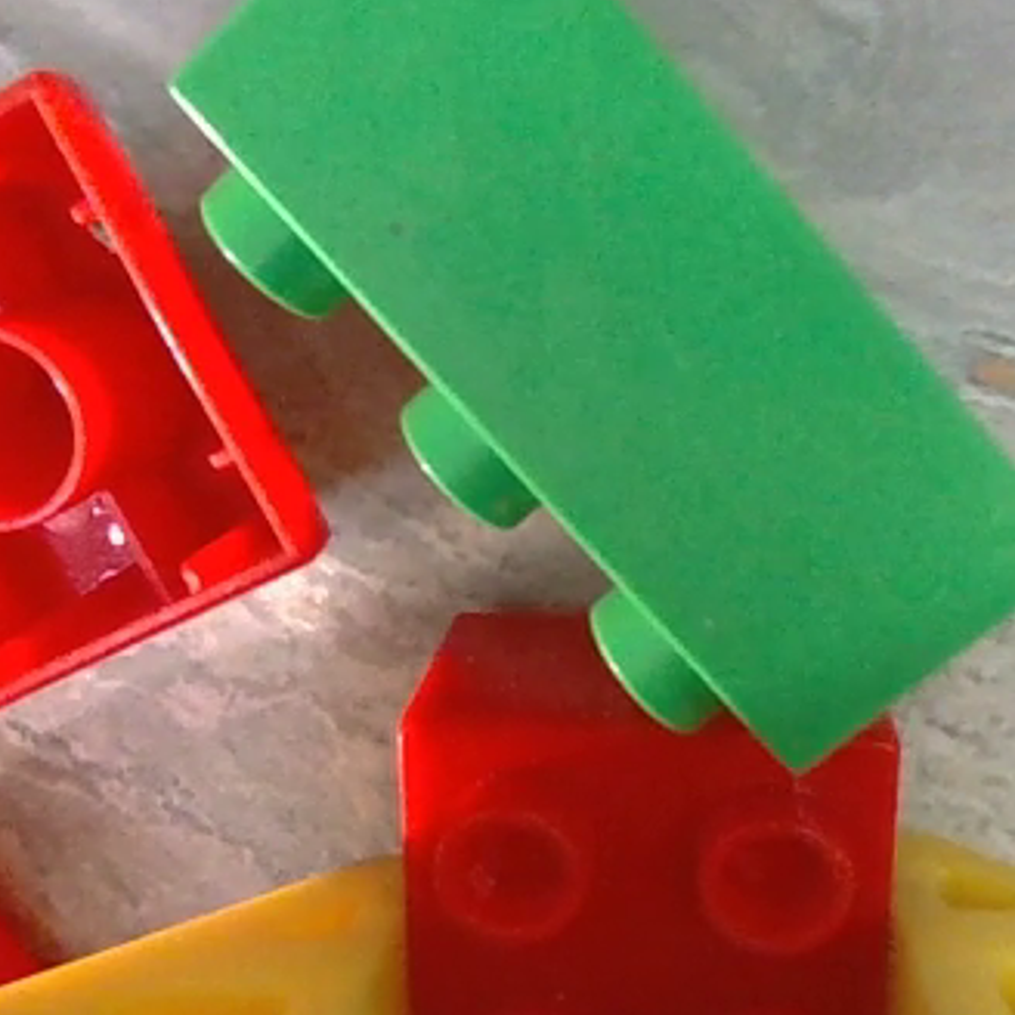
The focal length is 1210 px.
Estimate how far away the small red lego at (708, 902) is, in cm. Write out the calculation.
Actual size ≈ 3.1 cm
Opposite edges: (406, 902), (889, 902)
Apparent size = 889 - 406 = 483 px
Depth = focal length × actual size / apparent size = 1210 × 3.1 / 483 = 7.8 cm
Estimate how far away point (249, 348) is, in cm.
9.4
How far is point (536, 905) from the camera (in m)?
0.076
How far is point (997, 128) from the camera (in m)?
0.086
